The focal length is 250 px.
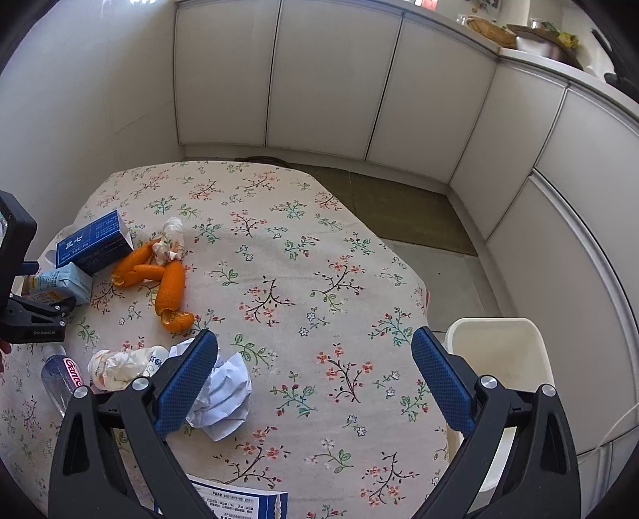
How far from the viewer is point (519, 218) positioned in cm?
53.5

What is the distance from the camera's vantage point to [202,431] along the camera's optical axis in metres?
0.16

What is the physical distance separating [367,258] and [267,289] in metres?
0.14

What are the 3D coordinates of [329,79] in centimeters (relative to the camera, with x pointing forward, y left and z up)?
(67.9, -5.1, 64.2)

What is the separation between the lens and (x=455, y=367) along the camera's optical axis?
0.07 meters

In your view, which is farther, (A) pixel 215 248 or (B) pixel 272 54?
(B) pixel 272 54

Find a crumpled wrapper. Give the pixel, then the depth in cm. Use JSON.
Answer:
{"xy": [120, 367], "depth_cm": 13.0}

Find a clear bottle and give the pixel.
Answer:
(62,379)

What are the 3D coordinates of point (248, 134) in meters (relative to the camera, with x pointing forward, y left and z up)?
(0.856, 0.262, 0.515)

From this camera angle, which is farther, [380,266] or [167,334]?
[380,266]

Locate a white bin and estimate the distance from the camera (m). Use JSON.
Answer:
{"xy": [503, 359], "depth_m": 0.319}

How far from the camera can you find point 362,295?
0.907 ft

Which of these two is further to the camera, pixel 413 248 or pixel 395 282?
pixel 413 248

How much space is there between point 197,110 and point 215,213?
77.5 cm

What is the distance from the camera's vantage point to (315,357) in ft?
0.73

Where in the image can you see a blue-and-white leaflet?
(240,505)

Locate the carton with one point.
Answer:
(60, 284)

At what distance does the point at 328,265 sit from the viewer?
29.4cm

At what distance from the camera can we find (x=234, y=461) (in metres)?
0.15

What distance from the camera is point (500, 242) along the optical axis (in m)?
0.63

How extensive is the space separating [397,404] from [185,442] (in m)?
0.20
